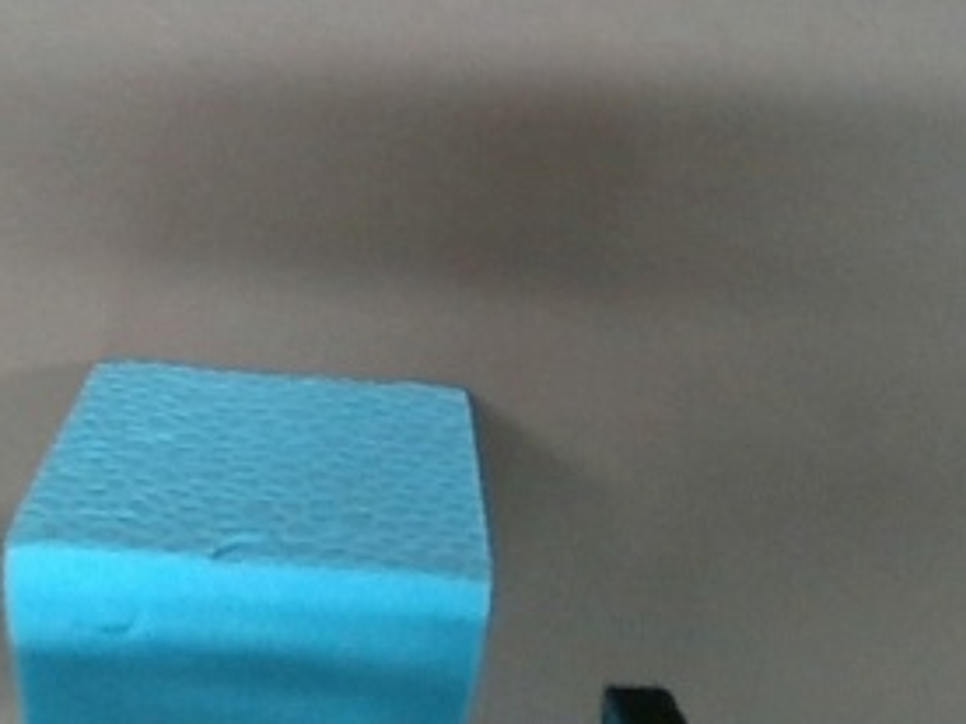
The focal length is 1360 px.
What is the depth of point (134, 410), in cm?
20.8
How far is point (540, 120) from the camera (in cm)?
20.9
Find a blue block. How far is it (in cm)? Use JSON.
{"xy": [246, 554], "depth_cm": 17.2}
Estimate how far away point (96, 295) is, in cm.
22.1
